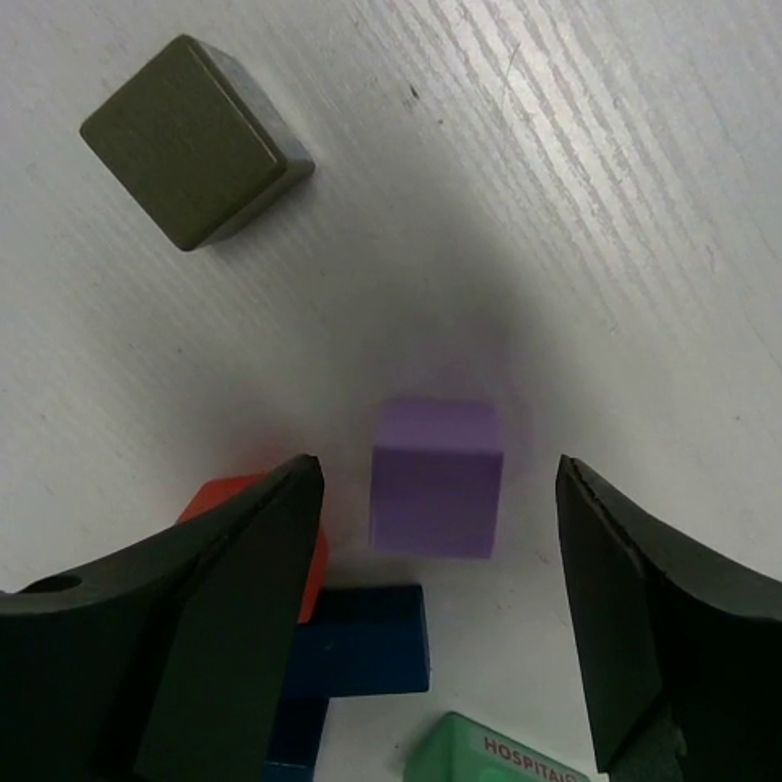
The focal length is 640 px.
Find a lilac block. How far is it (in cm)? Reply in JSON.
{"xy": [437, 448], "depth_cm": 14.3}
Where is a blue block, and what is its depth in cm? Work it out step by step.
Location: (364, 639)
Opposite edges: (351, 588), (356, 694)
Span in the image = √((356 - 351)² + (694 - 588)²) = 106 px
Physical span ≈ 3.1 cm
Depth = focal length × physical span / span in the image = 640 × 3.1 / 106 = 18.7 cm
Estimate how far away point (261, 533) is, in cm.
10.6
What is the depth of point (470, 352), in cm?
16.6
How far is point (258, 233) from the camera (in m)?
0.154
